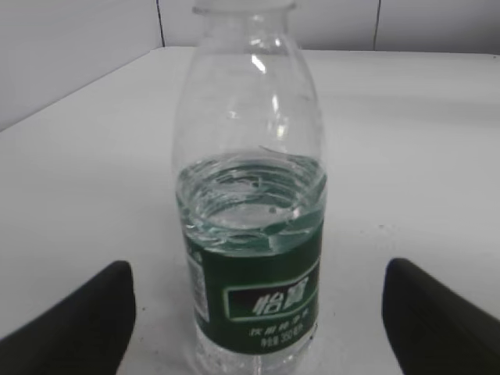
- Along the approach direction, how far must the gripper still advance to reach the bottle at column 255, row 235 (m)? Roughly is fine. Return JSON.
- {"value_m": 0.01}
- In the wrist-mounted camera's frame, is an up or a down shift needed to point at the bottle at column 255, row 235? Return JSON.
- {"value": "up"}
